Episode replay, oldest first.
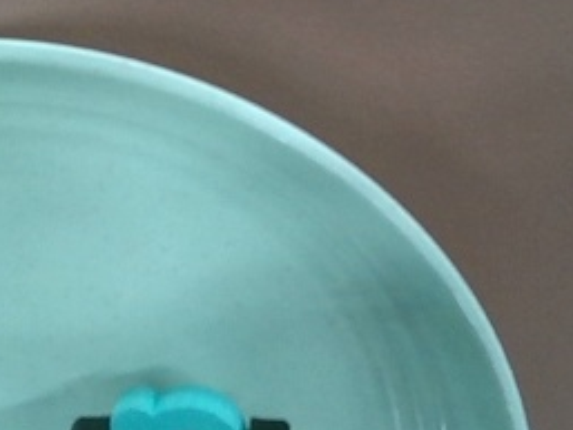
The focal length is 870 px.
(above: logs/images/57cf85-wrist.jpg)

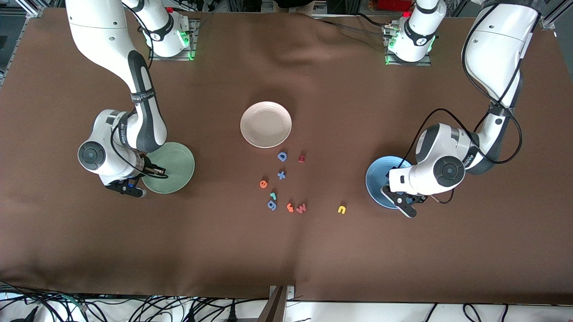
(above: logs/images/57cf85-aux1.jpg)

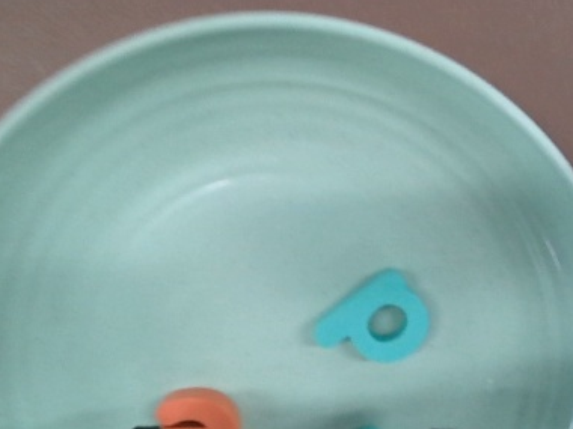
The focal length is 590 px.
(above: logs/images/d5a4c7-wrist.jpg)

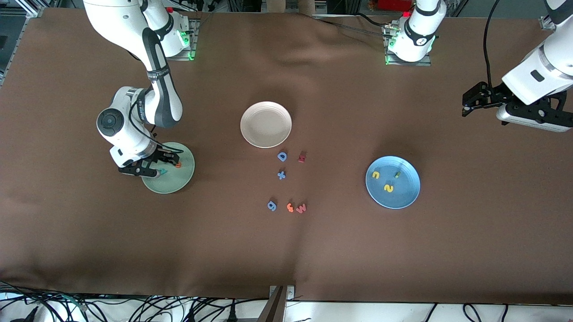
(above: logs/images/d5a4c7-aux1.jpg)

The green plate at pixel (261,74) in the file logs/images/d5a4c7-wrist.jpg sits 165 millimetres from the camera.
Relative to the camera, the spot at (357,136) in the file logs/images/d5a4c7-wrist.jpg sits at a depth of 171 millimetres.
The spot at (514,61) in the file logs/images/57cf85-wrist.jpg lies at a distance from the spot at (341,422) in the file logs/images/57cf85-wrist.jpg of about 80 millimetres.
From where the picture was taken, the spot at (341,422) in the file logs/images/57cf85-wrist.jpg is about 181 millimetres away.
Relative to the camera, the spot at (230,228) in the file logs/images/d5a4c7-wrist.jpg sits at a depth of 178 millimetres.
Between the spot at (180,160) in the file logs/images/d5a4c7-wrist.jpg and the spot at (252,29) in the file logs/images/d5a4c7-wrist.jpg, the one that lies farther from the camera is the spot at (180,160) in the file logs/images/d5a4c7-wrist.jpg.
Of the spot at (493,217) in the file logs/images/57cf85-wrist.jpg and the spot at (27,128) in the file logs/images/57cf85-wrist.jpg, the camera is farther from the spot at (493,217) in the file logs/images/57cf85-wrist.jpg.
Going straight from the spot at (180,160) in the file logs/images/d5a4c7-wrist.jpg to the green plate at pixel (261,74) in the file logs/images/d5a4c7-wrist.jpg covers 35 millimetres.
